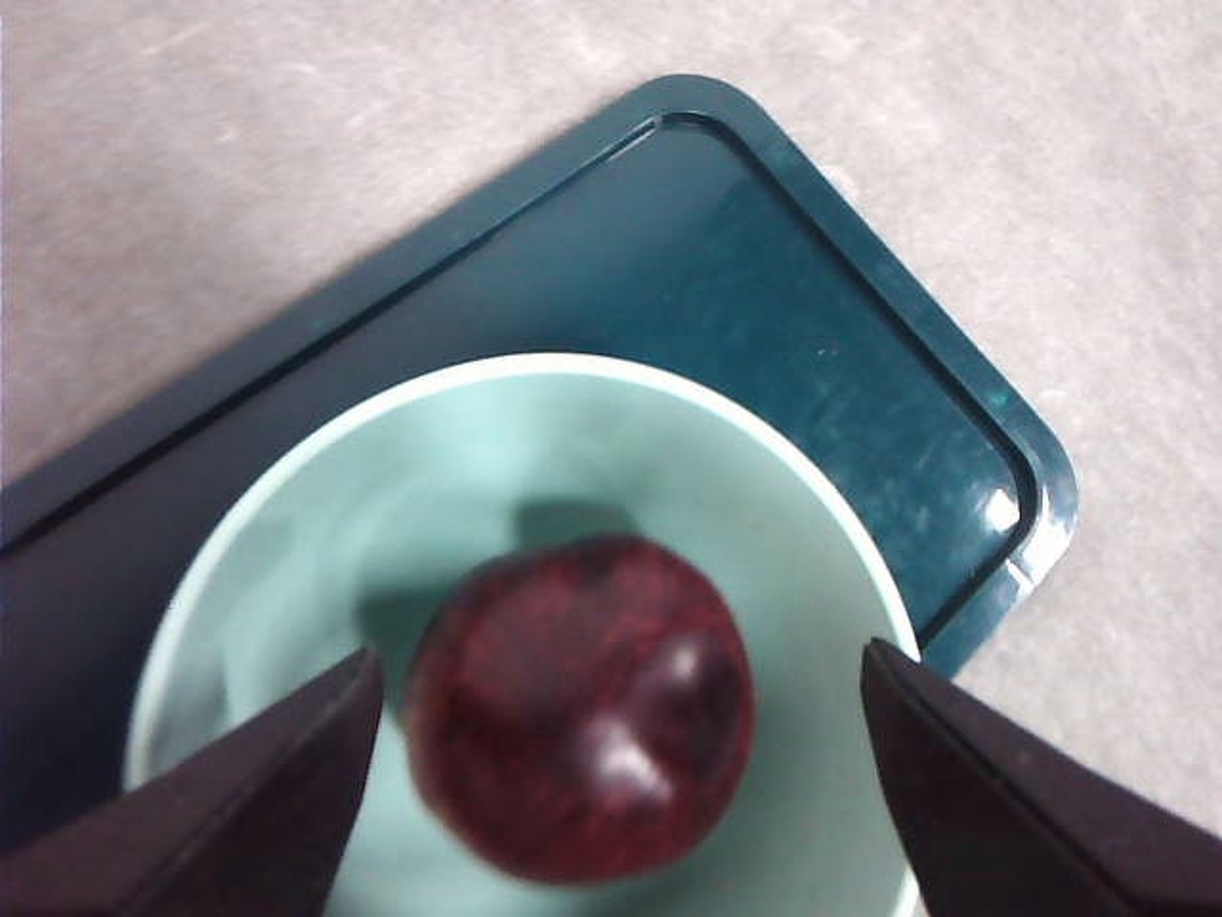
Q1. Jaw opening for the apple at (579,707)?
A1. I'd put it at 5.8 cm.

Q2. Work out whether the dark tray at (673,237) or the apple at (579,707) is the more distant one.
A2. The dark tray, by depth.

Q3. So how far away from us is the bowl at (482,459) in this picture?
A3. Around 16.9 cm.

